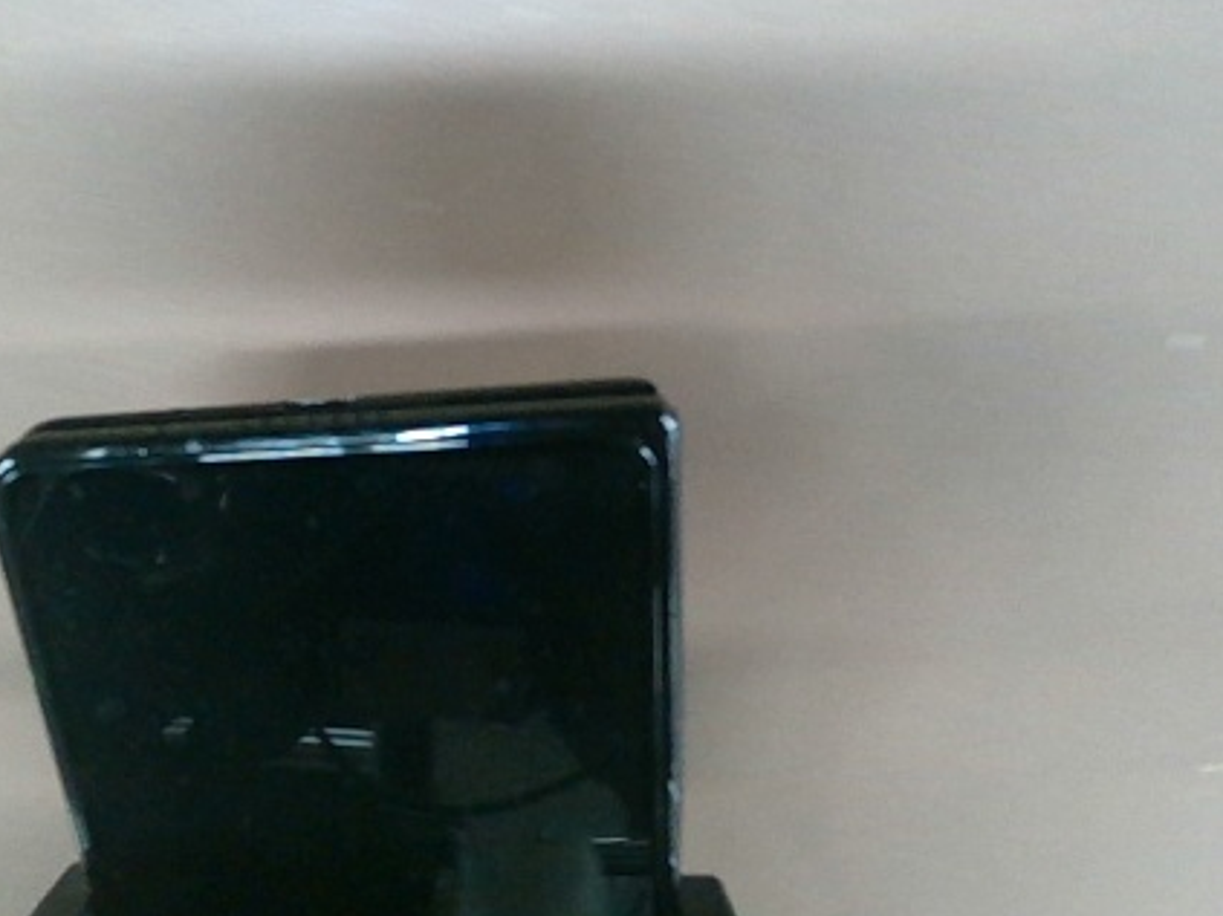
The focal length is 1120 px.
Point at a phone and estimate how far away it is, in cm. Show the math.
Pixel: (351, 645)
Endpoints: (68, 795), (675, 787)
Span in the image = sqrt((675 - 68)^2 + (795 - 787)^2) = 607 px
Physical span: about 7.0 cm
Depth = focal length * physical span / span in the image = 1120 * 7.0 / 607 = 12.9 cm
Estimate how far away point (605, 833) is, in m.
0.128
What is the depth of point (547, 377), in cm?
18.1
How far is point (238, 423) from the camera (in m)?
0.114
